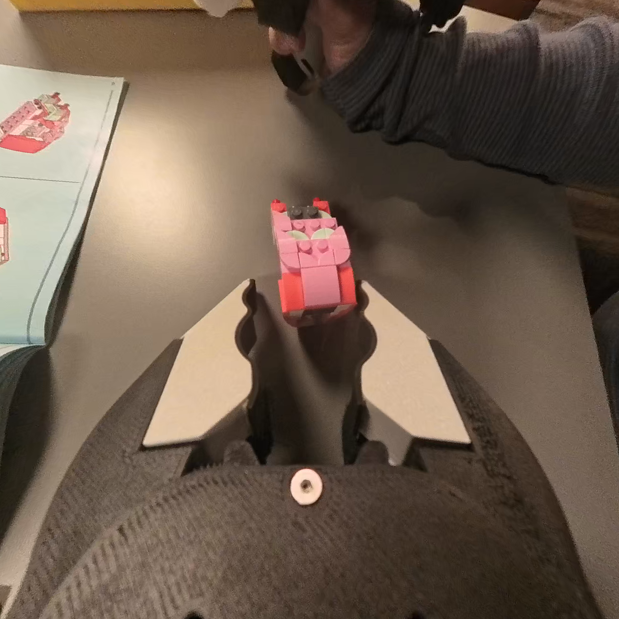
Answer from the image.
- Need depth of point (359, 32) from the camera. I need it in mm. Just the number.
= 163
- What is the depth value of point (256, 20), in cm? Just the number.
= 23.5
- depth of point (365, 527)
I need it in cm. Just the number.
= 4.5
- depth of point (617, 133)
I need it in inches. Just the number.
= 6.9
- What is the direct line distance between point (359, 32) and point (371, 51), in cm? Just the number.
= 1.2
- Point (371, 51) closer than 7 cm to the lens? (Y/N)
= N
